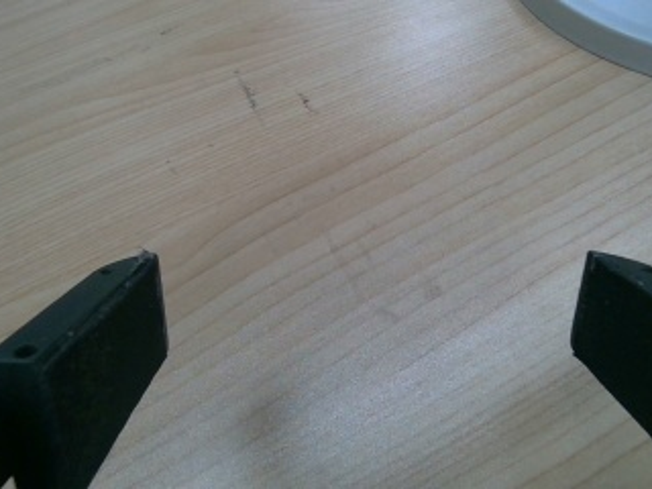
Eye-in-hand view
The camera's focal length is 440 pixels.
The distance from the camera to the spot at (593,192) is 6.2 inches.
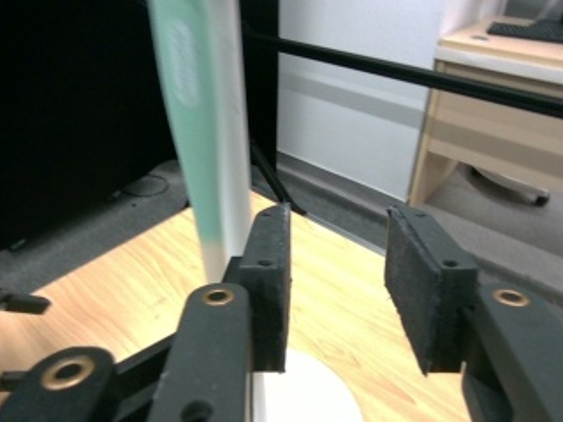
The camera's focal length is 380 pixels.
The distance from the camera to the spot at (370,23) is 53.6 inches.
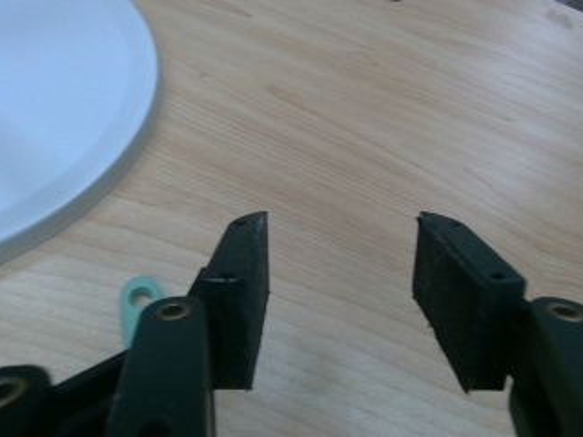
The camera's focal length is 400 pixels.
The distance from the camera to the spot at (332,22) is 10.2 inches.
